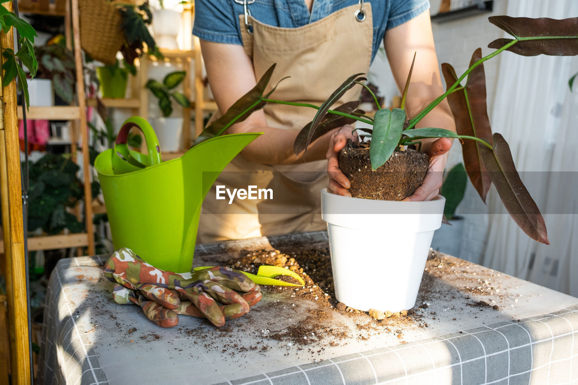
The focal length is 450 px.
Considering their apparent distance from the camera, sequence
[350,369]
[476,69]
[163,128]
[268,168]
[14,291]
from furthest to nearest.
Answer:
[163,128] → [268,168] → [476,69] → [14,291] → [350,369]

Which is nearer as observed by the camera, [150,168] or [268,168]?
[150,168]

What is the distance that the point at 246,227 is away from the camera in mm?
1160

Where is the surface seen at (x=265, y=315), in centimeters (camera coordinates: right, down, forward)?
(-3, 16, 59)

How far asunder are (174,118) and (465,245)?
1.78 m

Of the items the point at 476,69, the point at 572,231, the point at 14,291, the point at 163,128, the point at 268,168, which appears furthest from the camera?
the point at 163,128

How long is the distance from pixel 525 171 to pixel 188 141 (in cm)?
179

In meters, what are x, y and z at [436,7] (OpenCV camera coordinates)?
(0.91, -1.13, 2.73)

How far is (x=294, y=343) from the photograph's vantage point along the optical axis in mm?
507

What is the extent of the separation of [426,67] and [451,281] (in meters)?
0.48

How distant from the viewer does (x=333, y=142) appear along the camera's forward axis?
0.67m

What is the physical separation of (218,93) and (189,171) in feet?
1.25

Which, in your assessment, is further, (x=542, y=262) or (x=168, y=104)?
(x=168, y=104)

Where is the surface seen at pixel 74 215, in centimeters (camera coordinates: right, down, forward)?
(-88, 9, 183)

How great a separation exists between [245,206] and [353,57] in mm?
457

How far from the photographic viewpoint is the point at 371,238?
554 millimetres

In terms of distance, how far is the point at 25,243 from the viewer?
1.76 ft

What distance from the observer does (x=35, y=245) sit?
65.7 inches

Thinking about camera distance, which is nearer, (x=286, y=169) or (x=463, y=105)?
(x=463, y=105)

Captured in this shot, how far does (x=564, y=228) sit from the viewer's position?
6.37 feet

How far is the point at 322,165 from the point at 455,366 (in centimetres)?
76

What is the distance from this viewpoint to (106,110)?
2.20 meters

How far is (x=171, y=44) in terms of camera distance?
2.34 m
